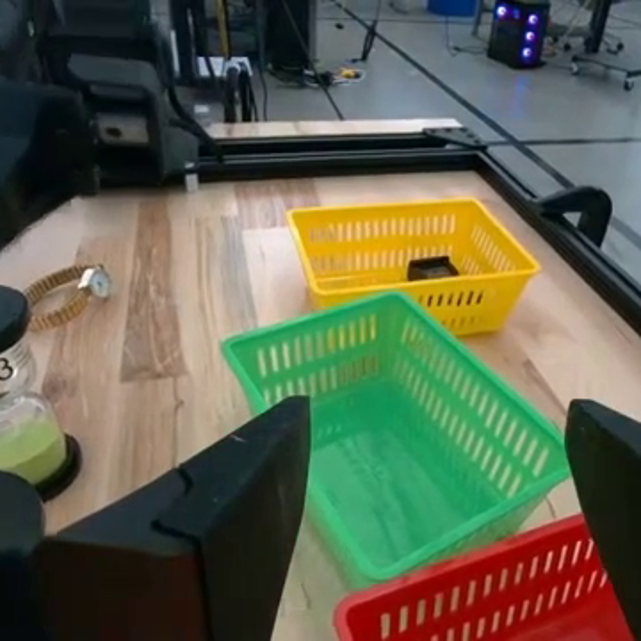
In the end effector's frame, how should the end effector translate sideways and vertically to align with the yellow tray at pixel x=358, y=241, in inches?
1.2 inches left, 1.7 inches down

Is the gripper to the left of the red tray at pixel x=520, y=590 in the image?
Yep

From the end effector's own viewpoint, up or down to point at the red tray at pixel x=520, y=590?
Down

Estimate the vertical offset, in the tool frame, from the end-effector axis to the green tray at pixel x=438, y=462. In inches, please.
5.0 inches down

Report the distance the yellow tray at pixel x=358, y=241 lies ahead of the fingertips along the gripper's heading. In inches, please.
About 13.6 inches

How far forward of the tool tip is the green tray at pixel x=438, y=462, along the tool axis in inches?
About 6.9 inches

